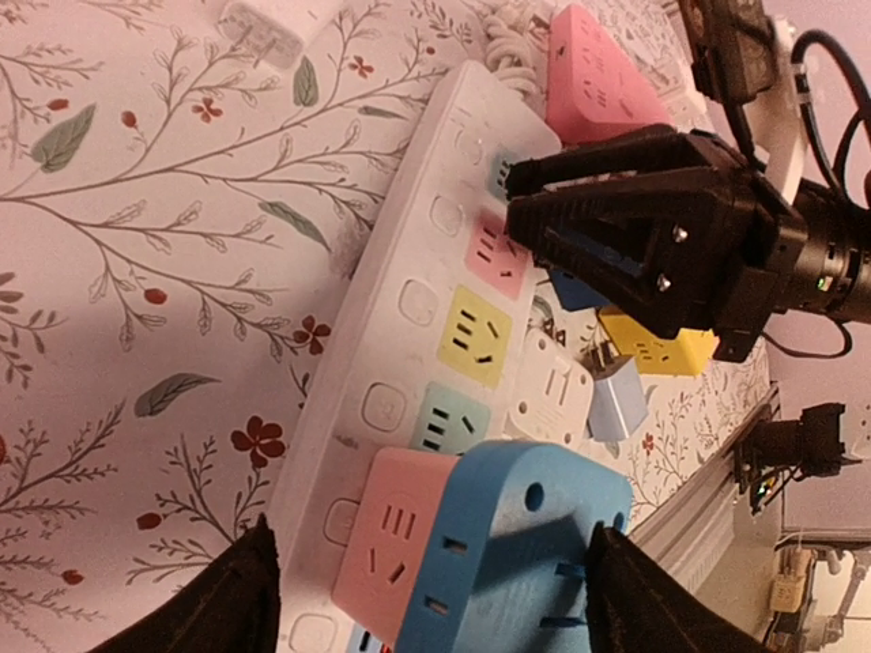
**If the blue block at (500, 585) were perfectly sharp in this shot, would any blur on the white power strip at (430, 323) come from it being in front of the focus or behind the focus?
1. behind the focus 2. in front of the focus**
1.

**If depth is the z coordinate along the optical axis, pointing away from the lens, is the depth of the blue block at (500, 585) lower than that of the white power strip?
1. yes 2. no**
1.

